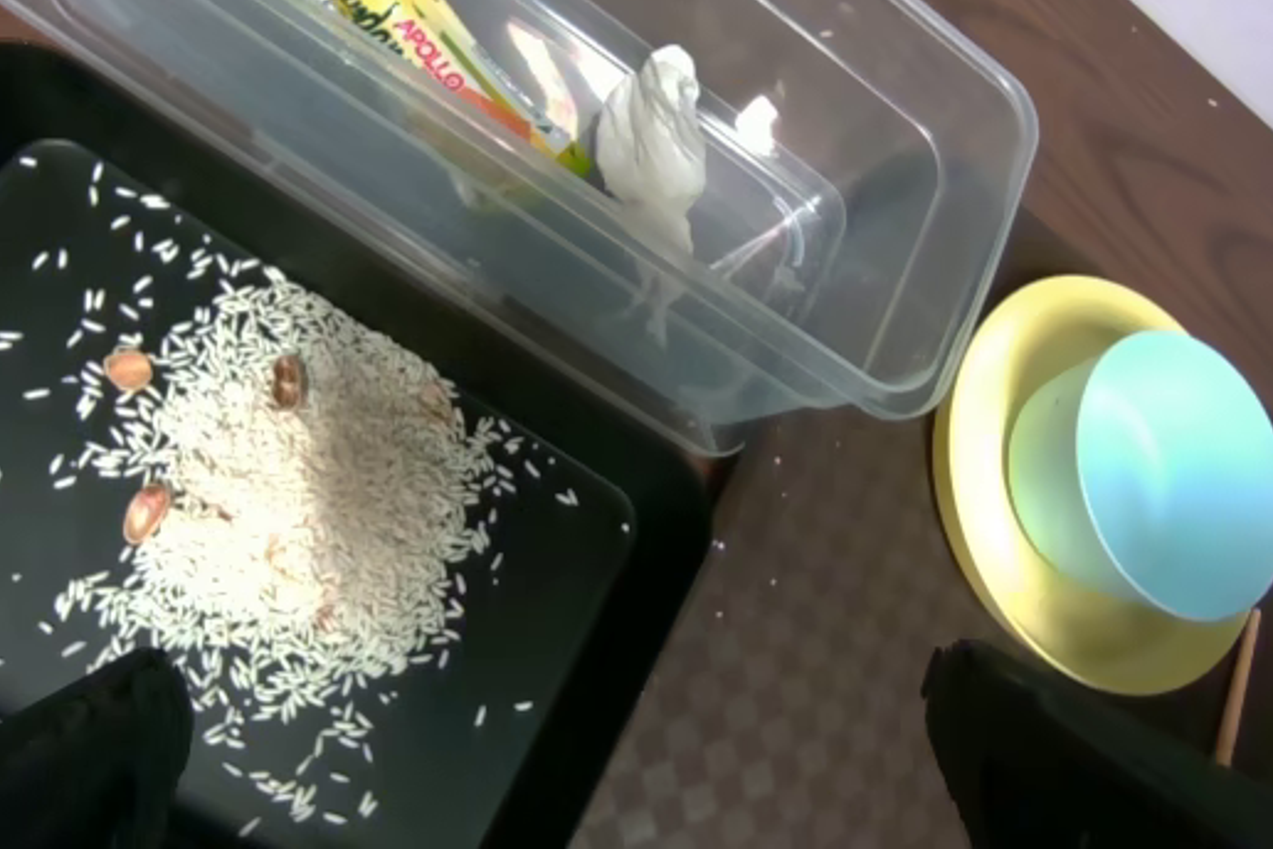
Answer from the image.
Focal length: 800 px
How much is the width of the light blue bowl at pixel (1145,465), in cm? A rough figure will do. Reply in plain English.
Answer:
About 11cm.
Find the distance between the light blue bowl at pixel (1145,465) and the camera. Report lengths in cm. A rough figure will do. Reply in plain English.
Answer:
I'd estimate 37cm.
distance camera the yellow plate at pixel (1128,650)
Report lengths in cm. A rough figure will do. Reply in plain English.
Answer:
The camera is 36cm from the yellow plate at pixel (1128,650).
